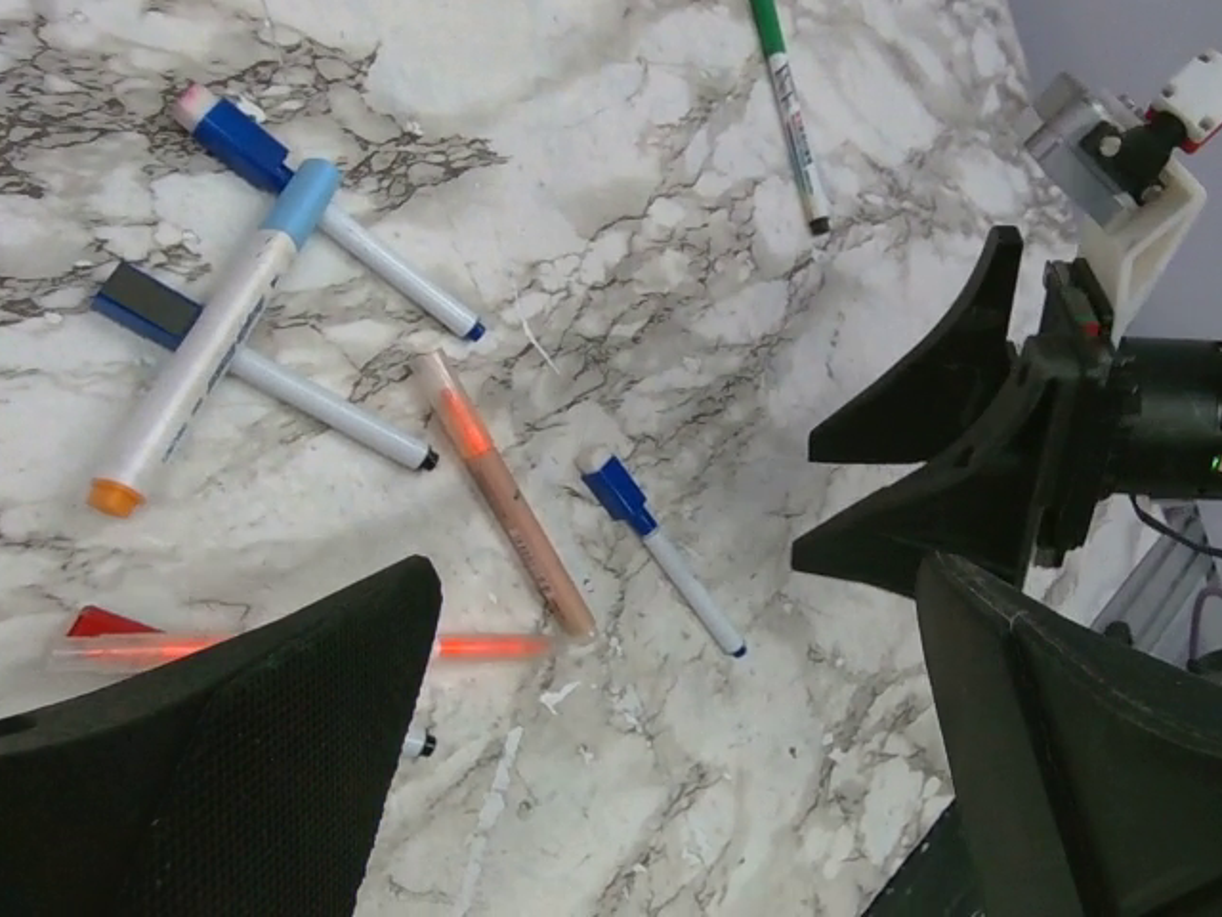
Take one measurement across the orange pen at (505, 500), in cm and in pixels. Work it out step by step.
Actual span ≈ 11.7 cm
Opposite edges: (424, 356), (584, 638)
Apparent span = √((584 − 424)² + (638 − 356)²) = 324 px
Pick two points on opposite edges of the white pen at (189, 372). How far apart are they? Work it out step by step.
Actual span ≈ 12.1 cm
Opposite edges: (102, 511), (322, 161)
Apparent span = √((322 − 102)² + (511 − 161)²) = 413 px
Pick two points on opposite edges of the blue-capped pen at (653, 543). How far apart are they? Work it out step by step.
Actual span ≈ 11.0 cm
Opposite edges: (588, 451), (732, 656)
Apparent span = √((732 − 588)² + (656 − 451)²) = 251 px
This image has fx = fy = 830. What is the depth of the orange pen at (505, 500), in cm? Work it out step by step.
Distance from the camera = focal length × actual span ÷ apparent span = 830 × 11.7 ÷ 324 = 30.0 cm
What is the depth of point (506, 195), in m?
0.325
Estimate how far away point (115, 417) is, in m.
0.227
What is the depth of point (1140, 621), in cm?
66.4
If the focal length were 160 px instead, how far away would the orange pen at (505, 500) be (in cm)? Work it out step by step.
Distance from the camera = focal length × actual span ÷ apparent span = 160 × 11.7 ÷ 324 = 5.8 cm
